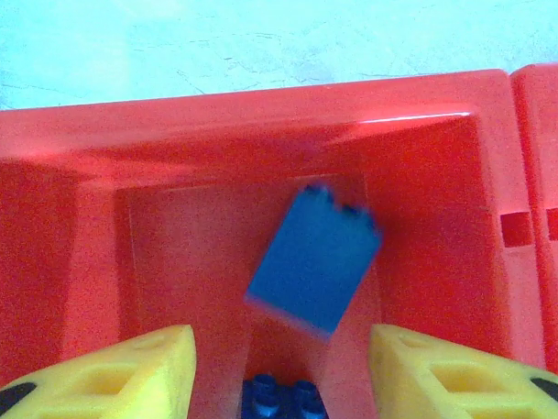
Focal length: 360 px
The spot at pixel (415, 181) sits 0.106m from the camera.
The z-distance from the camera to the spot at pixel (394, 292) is 0.133m.
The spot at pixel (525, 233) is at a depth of 0.075m.
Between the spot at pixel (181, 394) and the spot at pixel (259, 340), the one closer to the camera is the spot at pixel (181, 394).
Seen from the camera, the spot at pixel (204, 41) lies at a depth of 0.150m.
